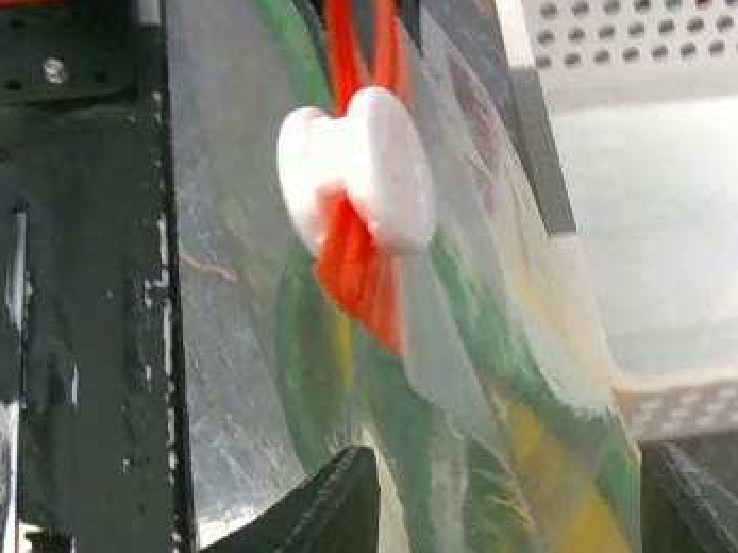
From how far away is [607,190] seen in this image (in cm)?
43.3

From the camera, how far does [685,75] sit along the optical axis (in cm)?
45.4

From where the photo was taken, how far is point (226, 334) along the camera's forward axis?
410 millimetres

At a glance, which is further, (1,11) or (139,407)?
(1,11)

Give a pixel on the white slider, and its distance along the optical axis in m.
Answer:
[356, 179], 0.113 m

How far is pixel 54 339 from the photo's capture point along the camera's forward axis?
0.411m

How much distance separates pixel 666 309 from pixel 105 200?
260mm

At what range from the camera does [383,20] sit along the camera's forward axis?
134 mm

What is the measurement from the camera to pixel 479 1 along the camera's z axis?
504 millimetres

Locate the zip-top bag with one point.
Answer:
[462, 409]

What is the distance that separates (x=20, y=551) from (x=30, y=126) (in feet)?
0.674

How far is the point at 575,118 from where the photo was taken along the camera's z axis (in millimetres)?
457

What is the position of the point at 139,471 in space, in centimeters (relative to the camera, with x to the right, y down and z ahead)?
(-9.0, 7.8, 37.9)

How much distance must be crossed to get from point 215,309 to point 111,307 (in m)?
0.044

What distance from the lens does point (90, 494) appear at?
1.231 ft

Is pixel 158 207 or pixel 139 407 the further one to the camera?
pixel 158 207

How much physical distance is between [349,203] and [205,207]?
1.116 ft

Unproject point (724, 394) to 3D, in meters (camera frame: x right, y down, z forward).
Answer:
(0.128, 0.042, 0.316)
